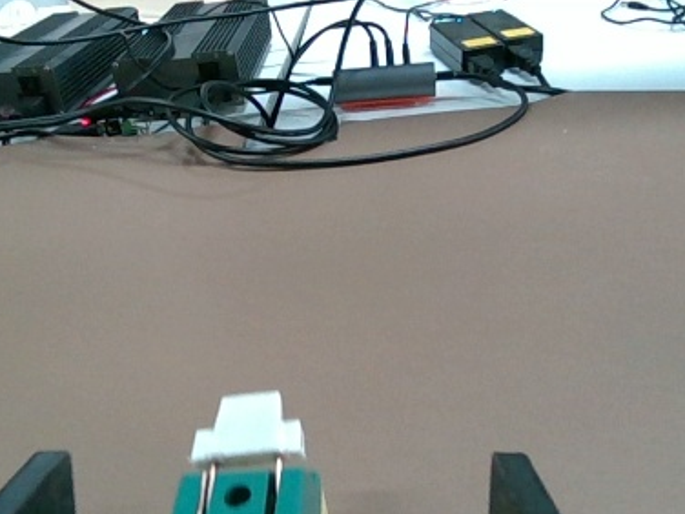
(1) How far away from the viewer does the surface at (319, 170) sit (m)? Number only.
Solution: 0.529
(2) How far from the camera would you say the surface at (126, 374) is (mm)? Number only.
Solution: 355
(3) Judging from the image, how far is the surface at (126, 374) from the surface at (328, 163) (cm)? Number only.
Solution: 24.0
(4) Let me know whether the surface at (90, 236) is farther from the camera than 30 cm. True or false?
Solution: true
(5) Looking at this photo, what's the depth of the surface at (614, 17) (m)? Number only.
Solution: 0.819
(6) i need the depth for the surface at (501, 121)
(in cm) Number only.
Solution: 57.1
